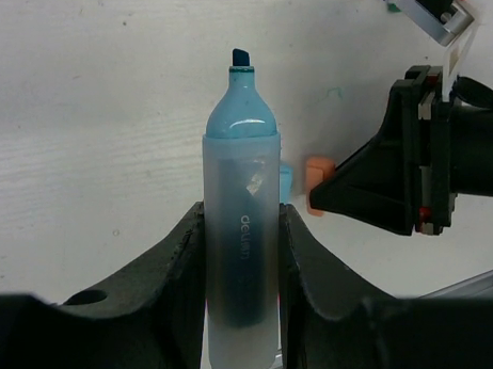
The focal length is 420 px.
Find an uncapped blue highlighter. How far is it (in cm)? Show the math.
Location: (240, 159)
Edges: (204, 215), (277, 215)
Size in pixels = 277 − 204 = 73 px
Physical size ≈ 2.2 cm
Distance from the camera = focal length × physical size ÷ size in pixels = 420 × 2.2 ÷ 73 = 12.7 cm
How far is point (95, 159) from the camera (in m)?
0.278
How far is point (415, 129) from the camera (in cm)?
24.0
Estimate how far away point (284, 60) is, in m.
0.317
